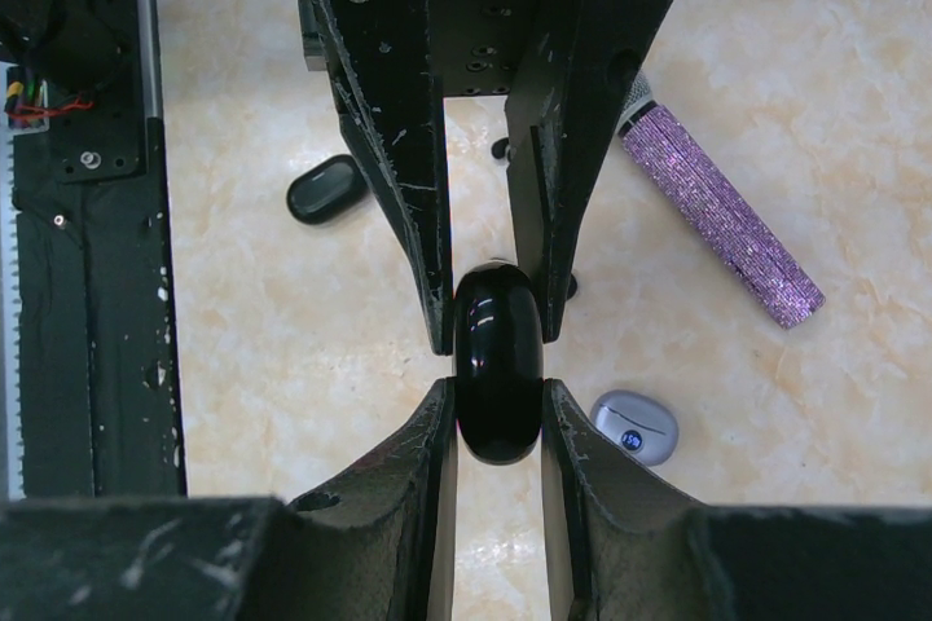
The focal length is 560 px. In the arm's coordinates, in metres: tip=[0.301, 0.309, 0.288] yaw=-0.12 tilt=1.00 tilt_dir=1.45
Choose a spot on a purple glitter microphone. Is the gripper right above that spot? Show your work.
Purple glitter microphone: at (662, 148)
Where the gripper would land: (504, 391)
Gap right in the image ≈ 0.107 m
Gap up in the image ≈ 0.168 m
Image right, in the arm's axes = (cos(yaw), sin(yaw)) = (cos(-0.12), sin(-0.12)) = (0.993, -0.120)
Image up, in the arm's axes = (-sin(yaw), cos(yaw)) = (0.120, 0.993)
Move = gap right × image right + gap up × image up = 0.107 × (0.993, -0.120) + 0.168 × (0.120, 0.993) = (0.126, 0.154) m
Target = tip + move = (0.301, 0.309) + (0.126, 0.154) = (0.427, 0.463) m
Distance to move = √(0.126² + 0.154²) = 0.199 m
Lined up (within 0.02 m)? 0.199 ≥ 0.02, so no
